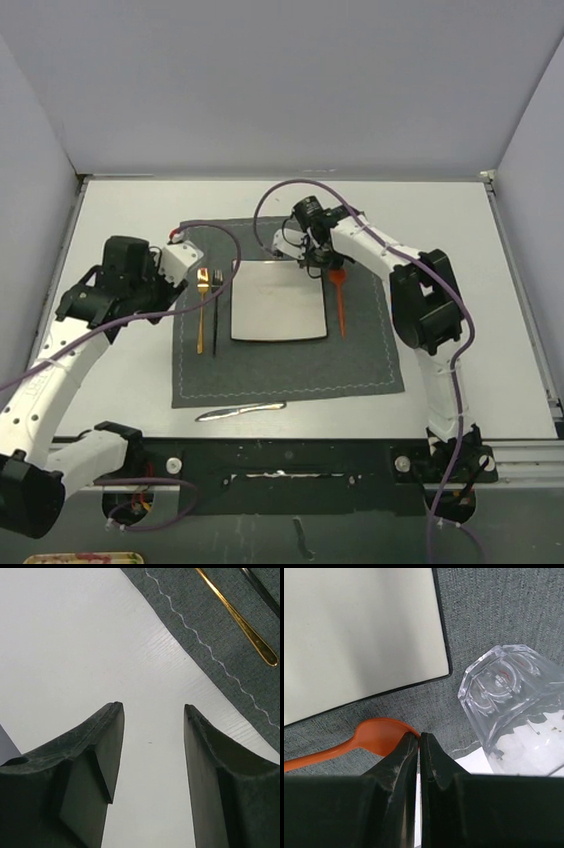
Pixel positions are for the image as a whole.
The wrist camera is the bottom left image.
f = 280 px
Does the gold fork at <205, 577> lie left or right of the jaws?
right
from the fingertips, is the black fork at <259, 587> under 10 centimetres away
(Y/N)
N
After a 40 centimetres push forward along its pointing axis, is the end effector still shy of the gold fork at <205, 577>? (Y/N)
N
